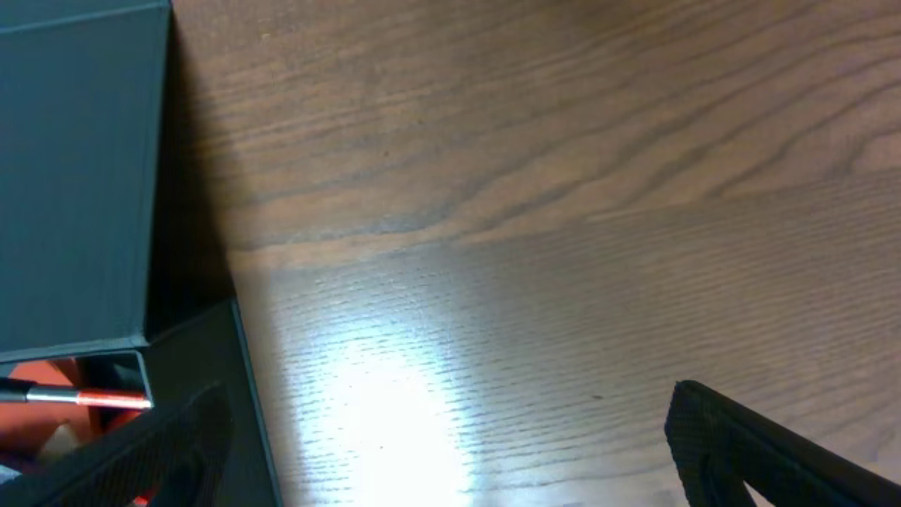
With the gripper as reference, the lid at (82, 47) sits to the left.
Relative to the camera, the lid at (82, 47) sits at a depth of 0.246 m.
To point right at the lid at (82, 47), the image-frame shift for the gripper is up.
